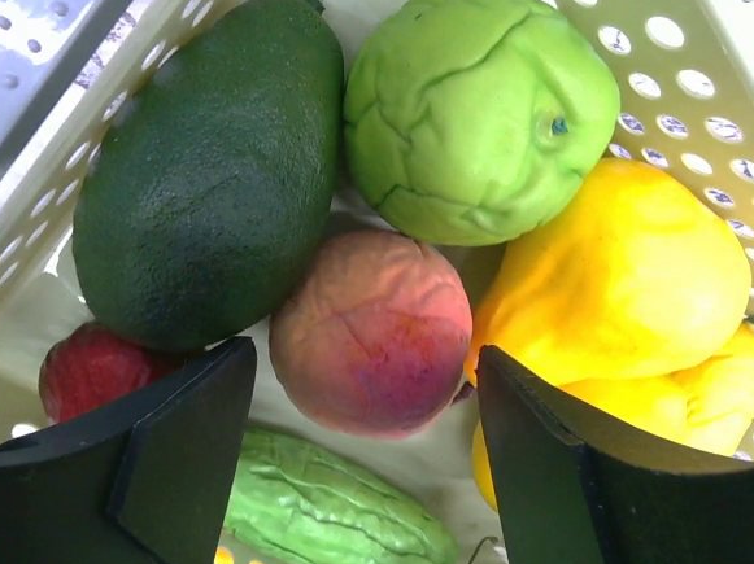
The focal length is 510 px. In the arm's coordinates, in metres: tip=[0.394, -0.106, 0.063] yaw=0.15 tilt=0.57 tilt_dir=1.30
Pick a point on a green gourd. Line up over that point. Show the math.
Green gourd: pixel (327, 521)
Where the gripper would land: (362, 357)
Error right in the picture ≈ -0.012 m
Error up in the picture ≈ -0.066 m
Picture right, in the arm's axes = (cos(yaw), sin(yaw)) = (cos(0.15), sin(0.15)) = (0.989, 0.149)
Picture up, in the arm's axes = (-sin(yaw), cos(yaw)) = (-0.149, 0.989)
Move = error right × picture right + error up × picture up = -0.012 × (0.989, 0.149) + (-0.066) × (-0.149, 0.989) = (-0.002, -0.067) m
New position = tip + move = (0.394, -0.106) + (-0.002, -0.067) = (0.392, -0.173) m
Distance to move = √((-0.002)² + (-0.067)²) = 0.067 m
Lined up before moving (within 0.02 m)? 0.067 ≥ 0.02, so no
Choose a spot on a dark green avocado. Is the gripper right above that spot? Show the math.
Dark green avocado: pixel (210, 170)
Where the gripper would land: (362, 357)
Error right in the picture ≈ -0.034 m
Error up in the picture ≈ 0.057 m
Picture right, in the arm's axes = (cos(yaw), sin(yaw)) = (cos(0.15), sin(0.15)) = (0.989, 0.149)
Picture up, in the arm's axes = (-sin(yaw), cos(yaw)) = (-0.149, 0.989)
Move = error right × picture right + error up × picture up = -0.034 × (0.989, 0.149) + 0.057 × (-0.149, 0.989) = (-0.042, 0.051) m
New position = tip + move = (0.394, -0.106) + (-0.042, 0.051) = (0.352, -0.055) m
Distance to move = √((-0.042)² + 0.051²) = 0.066 m
Lined up (within 0.02 m)? 0.066 ≥ 0.02, so no
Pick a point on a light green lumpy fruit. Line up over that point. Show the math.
Light green lumpy fruit: pixel (479, 108)
Where the gripper would land: (362, 357)
Error right in the picture ≈ 0.021 m
Error up in the picture ≈ 0.069 m
Picture right, in the arm's axes = (cos(yaw), sin(yaw)) = (cos(0.15), sin(0.15)) = (0.989, 0.149)
Picture up, in the arm's axes = (-sin(yaw), cos(yaw)) = (-0.149, 0.989)
Move = error right × picture right + error up × picture up = 0.021 × (0.989, 0.149) + 0.069 × (-0.149, 0.989) = (0.010, 0.071) m
New position = tip + move = (0.394, -0.106) + (0.010, 0.071) = (0.404, -0.035) m
Distance to move = √(0.010² + 0.071²) = 0.072 m
Lined up before moving (within 0.02 m)? 0.072 ≥ 0.02, so no
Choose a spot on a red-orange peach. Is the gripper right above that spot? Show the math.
Red-orange peach: pixel (371, 329)
Where the gripper would land: (362, 357)
Error right in the picture ≈ 0.000 m
Error up in the picture ≈ 0.016 m
Picture right, in the arm's axes = (cos(yaw), sin(yaw)) = (cos(0.15), sin(0.15)) = (0.989, 0.149)
Picture up, in the arm's axes = (-sin(yaw), cos(yaw)) = (-0.149, 0.989)
Move = error right × picture right + error up × picture up = 0.000 × (0.989, 0.149) + 0.016 × (-0.149, 0.989) = (-0.002, 0.016) m
New position = tip + move = (0.394, -0.106) + (-0.002, 0.016) = (0.392, -0.090) m
Distance to move = √((-0.002)² + 0.016²) = 0.016 m
Lined up (within 0.02 m)? 0.016 < 0.02, so yes
